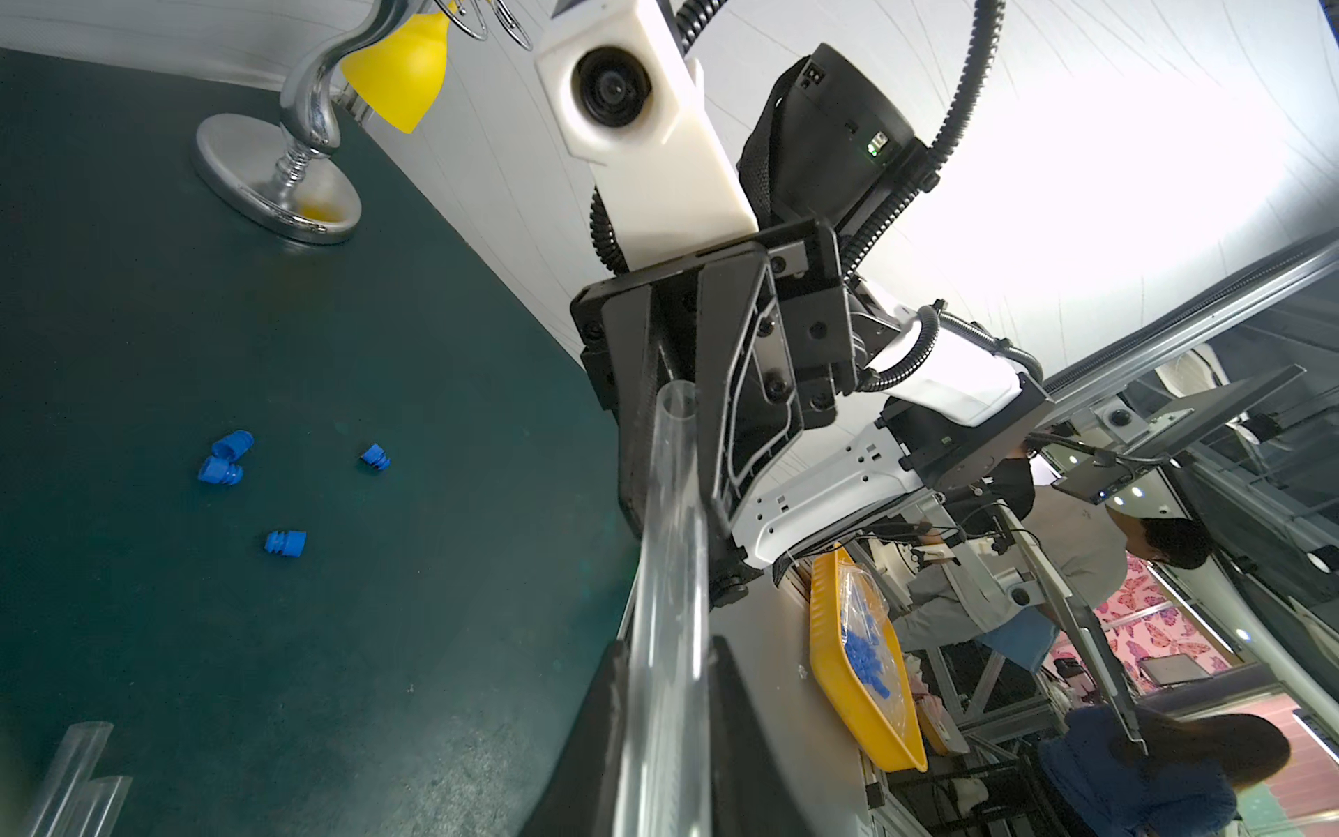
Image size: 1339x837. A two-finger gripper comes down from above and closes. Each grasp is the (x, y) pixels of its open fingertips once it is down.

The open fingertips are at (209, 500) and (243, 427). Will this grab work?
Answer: Yes

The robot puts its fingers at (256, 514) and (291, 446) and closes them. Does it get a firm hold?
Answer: No

